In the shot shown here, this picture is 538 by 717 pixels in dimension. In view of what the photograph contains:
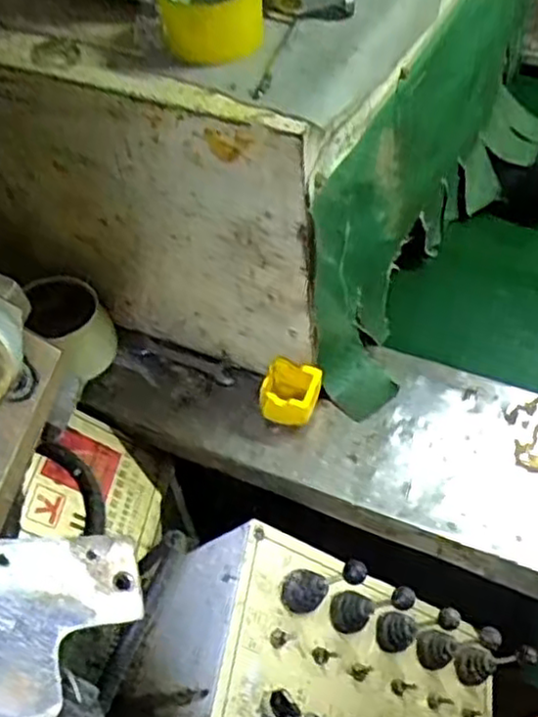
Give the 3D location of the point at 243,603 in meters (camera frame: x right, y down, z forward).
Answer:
(-0.023, 0.213, 0.612)

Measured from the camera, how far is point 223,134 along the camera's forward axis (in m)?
0.68

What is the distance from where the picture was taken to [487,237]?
3.645 feet

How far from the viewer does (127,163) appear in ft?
2.51

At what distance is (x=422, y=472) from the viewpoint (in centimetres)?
80.2

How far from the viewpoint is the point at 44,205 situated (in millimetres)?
877

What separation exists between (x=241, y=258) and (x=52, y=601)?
0.50 m

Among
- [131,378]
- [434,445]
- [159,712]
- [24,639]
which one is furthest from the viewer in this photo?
[131,378]

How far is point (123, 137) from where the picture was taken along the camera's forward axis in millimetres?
744

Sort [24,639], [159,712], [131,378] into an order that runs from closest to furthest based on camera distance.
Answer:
[24,639] < [159,712] < [131,378]

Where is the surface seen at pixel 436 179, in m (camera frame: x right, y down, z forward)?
(0.238, -0.249, 1.049)

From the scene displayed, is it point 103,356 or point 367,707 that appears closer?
point 367,707

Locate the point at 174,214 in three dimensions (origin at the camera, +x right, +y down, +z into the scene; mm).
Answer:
(-96, -145, 780)

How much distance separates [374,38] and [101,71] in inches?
10.11

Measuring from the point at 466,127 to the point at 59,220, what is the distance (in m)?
0.58

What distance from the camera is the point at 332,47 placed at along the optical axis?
719 millimetres

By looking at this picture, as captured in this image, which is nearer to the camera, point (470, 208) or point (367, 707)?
point (367, 707)

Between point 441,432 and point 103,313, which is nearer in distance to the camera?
point 441,432

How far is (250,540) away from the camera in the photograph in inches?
25.55

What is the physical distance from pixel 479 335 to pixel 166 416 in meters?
0.46

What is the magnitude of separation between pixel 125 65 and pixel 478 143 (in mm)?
593

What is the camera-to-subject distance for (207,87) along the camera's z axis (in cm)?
69.7

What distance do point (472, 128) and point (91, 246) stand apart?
574 millimetres
